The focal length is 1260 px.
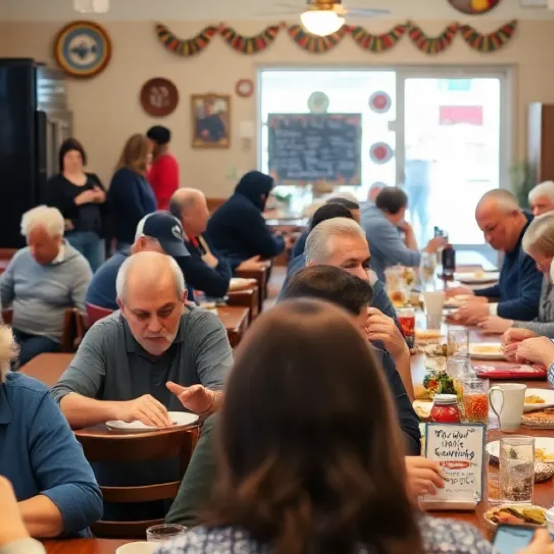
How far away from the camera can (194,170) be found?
41.8 feet

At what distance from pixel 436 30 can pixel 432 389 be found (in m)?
8.91

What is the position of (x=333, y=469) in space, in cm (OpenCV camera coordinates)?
(6, 22, 143)

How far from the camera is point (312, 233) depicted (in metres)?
4.42

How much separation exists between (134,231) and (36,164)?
1409 millimetres

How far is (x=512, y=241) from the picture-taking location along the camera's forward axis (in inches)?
272

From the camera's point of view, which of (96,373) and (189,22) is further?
(189,22)

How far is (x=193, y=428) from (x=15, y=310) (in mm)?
3915

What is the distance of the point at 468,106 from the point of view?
41.9 feet

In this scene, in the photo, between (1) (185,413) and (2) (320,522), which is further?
(1) (185,413)

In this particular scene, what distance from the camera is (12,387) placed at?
3.04m

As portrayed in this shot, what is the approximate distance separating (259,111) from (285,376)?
11.5 m

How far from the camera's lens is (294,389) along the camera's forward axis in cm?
144

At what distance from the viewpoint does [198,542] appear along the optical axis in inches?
57.5

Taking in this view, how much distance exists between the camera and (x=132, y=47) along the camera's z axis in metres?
12.6

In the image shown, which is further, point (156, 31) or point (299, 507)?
point (156, 31)

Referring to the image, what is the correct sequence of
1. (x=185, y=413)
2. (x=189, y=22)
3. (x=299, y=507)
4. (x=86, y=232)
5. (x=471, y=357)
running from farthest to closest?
(x=189, y=22) → (x=86, y=232) → (x=471, y=357) → (x=185, y=413) → (x=299, y=507)

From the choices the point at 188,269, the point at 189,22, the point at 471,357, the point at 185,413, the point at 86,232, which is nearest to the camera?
the point at 185,413

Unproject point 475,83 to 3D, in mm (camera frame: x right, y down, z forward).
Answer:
(2027, -1971, 12724)

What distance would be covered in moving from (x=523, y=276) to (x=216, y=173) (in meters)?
6.66

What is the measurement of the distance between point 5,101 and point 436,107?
14.2 ft

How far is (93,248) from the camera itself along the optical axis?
10489 millimetres

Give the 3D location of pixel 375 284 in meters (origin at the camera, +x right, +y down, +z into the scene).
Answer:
(0.36, 0.03, 4.59)
